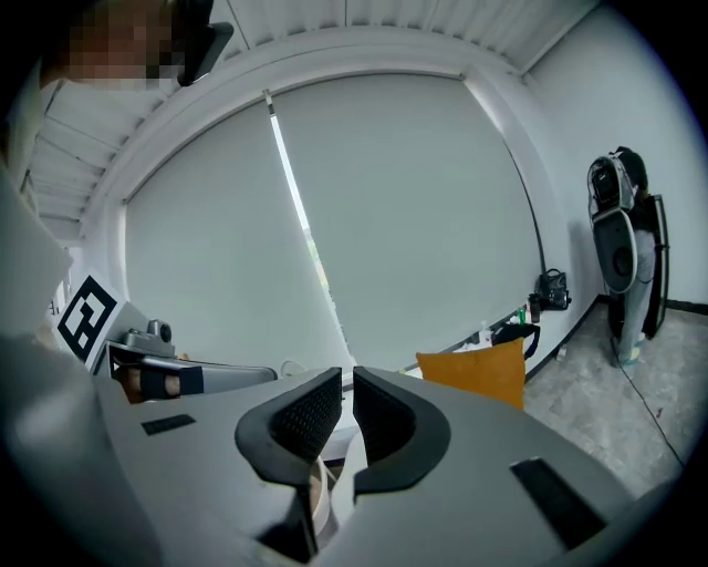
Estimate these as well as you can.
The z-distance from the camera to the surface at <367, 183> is 0.81 m.
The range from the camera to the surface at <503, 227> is 0.89 m.
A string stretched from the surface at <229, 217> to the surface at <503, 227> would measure 1.79 m.
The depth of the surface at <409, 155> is 0.82 m.
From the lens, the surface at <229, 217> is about 0.84 m away.
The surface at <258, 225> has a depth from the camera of 0.86 m.
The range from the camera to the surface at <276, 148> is 0.83 m.
